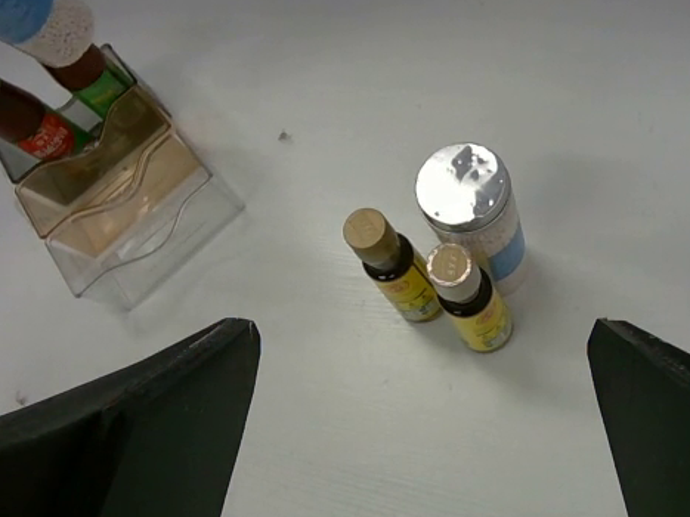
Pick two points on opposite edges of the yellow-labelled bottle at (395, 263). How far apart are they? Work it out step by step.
Actual size ≈ 3.2 cm
Edge pixels: (374, 280), (412, 250)
Apparent size = √((412 − 374)² + (280 − 250)²) = 48 px
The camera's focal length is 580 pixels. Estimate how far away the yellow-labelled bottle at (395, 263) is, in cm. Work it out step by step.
Distance = focal length × actual size / apparent size = 580 × 3.2 / 48 = 38.7 cm
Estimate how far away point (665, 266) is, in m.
0.447
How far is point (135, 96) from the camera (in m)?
0.590
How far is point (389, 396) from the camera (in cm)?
46.2
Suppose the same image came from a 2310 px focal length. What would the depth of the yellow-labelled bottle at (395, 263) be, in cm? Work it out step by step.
Distance = focal length × actual size / apparent size = 2310 × 3.2 / 48 = 154.0 cm
